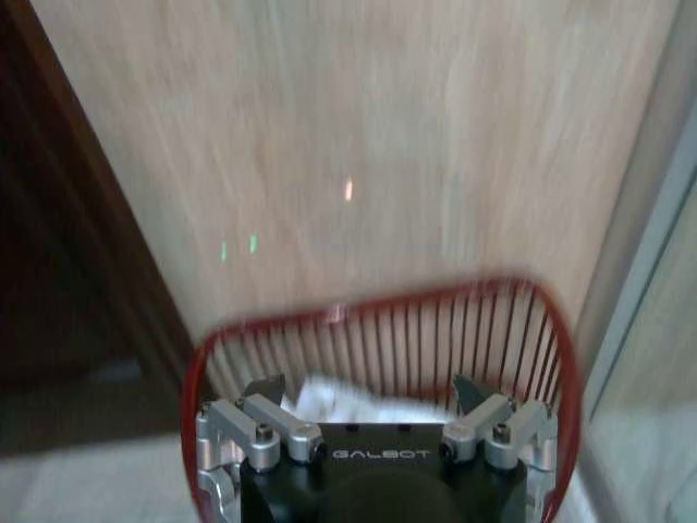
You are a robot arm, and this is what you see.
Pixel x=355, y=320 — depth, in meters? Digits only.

0.437

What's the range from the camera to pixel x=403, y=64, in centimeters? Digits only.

29.7

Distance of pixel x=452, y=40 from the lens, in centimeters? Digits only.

28.8

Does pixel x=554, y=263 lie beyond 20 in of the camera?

nope

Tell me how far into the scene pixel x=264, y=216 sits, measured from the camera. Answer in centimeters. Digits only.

37.3

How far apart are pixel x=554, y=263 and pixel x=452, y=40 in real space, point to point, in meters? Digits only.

0.227

